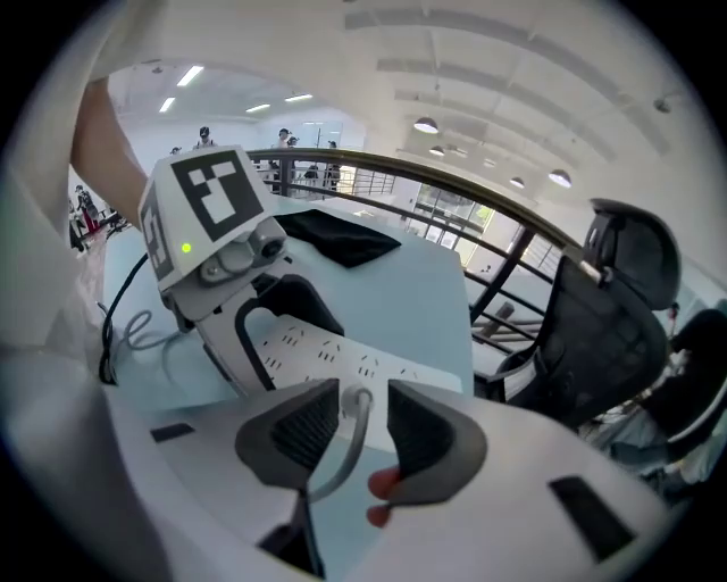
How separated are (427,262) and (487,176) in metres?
5.872

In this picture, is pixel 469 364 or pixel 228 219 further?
pixel 469 364

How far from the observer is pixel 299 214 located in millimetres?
505

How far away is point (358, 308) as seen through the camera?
0.264 m

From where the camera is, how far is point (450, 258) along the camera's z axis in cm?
51.4

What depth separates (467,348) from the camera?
245mm

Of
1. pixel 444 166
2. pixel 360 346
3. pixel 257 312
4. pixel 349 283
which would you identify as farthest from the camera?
pixel 444 166

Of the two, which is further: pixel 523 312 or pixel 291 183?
pixel 523 312

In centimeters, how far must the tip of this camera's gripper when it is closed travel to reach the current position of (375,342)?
11.9

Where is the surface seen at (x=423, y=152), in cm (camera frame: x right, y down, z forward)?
(182.9, -449.7, 443.3)

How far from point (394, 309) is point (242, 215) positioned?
23.9 centimetres

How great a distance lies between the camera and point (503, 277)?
0.724 m

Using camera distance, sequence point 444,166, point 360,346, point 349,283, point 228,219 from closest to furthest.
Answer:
point 228,219, point 360,346, point 349,283, point 444,166

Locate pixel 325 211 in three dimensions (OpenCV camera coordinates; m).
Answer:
(-0.155, -0.310, 0.608)

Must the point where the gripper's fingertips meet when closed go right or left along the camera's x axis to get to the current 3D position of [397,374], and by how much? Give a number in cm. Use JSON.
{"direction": "right", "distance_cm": 3.8}

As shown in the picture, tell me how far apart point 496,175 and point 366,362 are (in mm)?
6246

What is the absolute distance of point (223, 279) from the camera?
9.5 cm

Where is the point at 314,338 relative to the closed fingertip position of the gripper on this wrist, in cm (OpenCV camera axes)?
(-4.8, -0.5, 6.7)

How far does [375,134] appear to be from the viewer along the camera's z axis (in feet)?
13.534

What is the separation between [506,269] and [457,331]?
0.709 m

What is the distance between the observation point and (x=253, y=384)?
0.101 metres

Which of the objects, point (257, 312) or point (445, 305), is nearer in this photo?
point (257, 312)

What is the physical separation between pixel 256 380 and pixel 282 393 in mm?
57

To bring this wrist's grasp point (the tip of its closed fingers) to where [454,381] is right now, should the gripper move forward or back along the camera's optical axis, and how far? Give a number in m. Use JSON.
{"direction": "forward", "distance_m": 0.056}

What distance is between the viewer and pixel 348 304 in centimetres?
26.6

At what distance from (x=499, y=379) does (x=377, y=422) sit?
73.0 cm

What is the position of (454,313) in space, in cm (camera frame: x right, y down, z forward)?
(17.1, 3.9, 30.7)
